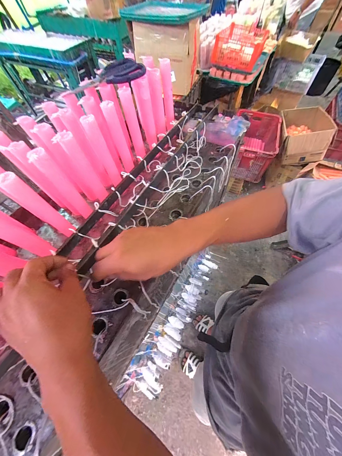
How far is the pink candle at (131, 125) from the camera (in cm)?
38.5
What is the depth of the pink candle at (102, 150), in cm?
34.5
